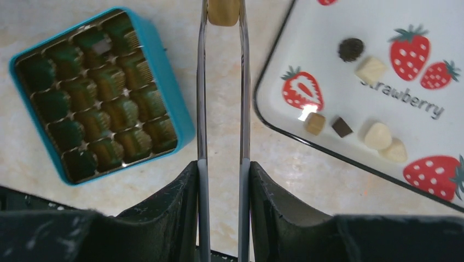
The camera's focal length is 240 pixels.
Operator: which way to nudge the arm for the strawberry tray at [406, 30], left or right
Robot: Right!
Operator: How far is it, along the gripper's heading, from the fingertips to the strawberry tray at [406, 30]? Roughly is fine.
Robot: Approx. 0.20 m.
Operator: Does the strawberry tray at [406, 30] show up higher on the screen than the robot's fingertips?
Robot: Yes.
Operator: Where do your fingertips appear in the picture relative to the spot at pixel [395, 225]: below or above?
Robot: Above.
